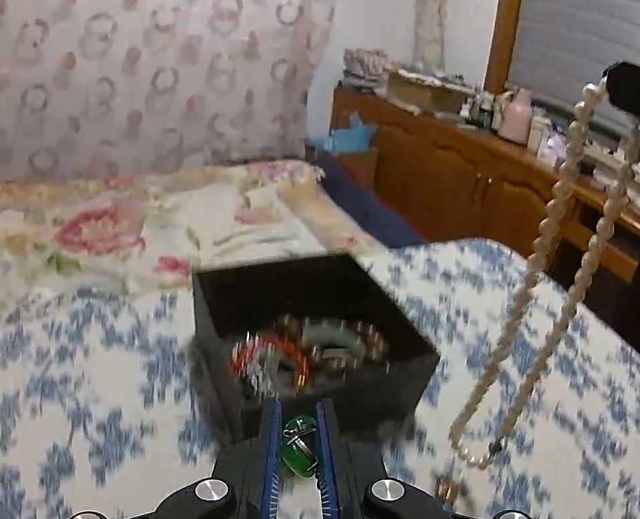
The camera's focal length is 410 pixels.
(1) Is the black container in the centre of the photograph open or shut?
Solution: It is open.
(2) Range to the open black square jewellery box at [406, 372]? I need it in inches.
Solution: Somewhere near 9.1 inches.
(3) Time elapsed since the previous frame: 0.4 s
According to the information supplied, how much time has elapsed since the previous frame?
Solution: The time elapsed since the previous frame is 0.4 s.
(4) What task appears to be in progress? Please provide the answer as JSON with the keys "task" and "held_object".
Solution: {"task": "handling and sorting jewellery", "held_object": "small shiny green item"}
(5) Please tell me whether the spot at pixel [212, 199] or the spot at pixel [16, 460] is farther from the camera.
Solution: The spot at pixel [212, 199] is the more distant one.
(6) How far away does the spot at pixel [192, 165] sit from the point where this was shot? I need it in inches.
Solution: 81.4 inches.
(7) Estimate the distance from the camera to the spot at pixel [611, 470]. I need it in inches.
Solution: Depth: 9.0 inches.
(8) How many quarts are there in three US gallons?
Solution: There are 12 quarts in three US gallons.
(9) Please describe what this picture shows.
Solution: The picture shows a gripper holding a small green object in front of an open black box of bracelets on a blue and white floral cloth, with a string of pale beads hanging at the right and a bed and wooden cabinets in the background.
